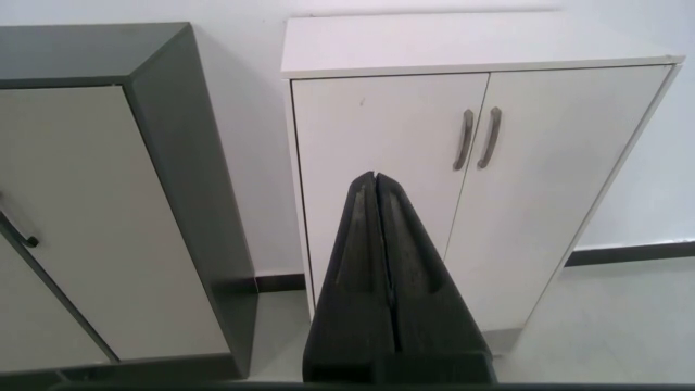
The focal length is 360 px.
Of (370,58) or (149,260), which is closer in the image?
(370,58)

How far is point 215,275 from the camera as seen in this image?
68.9cm

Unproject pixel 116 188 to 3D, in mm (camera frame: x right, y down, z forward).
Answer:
(-311, -15, 490)

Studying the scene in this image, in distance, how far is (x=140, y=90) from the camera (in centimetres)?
42.6

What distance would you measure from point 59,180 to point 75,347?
460 millimetres

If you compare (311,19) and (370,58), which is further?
(311,19)

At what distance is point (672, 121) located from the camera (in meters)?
0.873

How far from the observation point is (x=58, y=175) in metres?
0.472

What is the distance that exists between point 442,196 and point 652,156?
2.522 ft

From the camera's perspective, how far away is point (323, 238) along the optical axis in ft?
1.942

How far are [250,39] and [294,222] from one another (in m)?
0.450

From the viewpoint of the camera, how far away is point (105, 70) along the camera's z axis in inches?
16.22

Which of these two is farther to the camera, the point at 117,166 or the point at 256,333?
the point at 256,333

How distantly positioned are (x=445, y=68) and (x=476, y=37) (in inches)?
5.53

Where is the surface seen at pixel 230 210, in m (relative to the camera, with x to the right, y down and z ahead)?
(-0.259, 0.024, 0.820)

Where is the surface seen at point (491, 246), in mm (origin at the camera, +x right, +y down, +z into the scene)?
(265, 84, 648)

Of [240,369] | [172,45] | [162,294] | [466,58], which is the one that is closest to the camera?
[466,58]

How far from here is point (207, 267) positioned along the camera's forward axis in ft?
2.122

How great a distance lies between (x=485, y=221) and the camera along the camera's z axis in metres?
0.603

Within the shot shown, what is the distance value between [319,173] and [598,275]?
1074 millimetres

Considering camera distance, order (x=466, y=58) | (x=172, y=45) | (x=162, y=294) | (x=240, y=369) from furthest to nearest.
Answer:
(x=240, y=369) → (x=162, y=294) → (x=172, y=45) → (x=466, y=58)

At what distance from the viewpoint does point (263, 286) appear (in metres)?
1.093

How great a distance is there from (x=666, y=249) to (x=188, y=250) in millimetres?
1459
